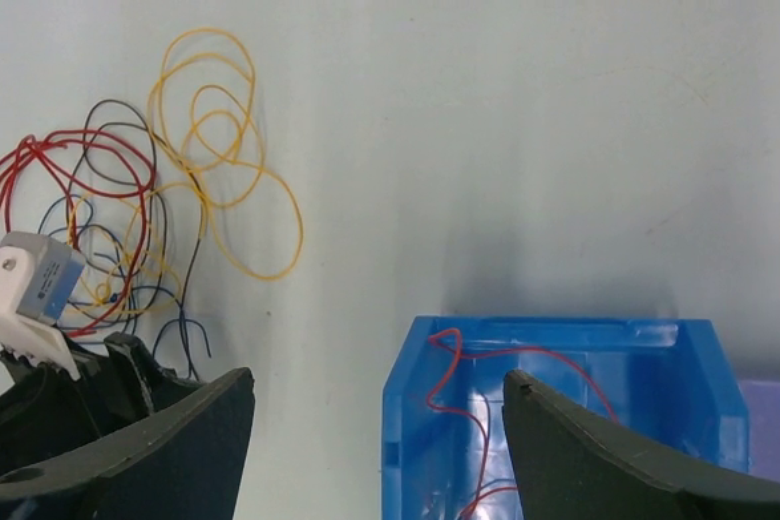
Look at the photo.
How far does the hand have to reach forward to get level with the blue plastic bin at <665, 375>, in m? 0.080
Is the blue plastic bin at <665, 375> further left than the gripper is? No.
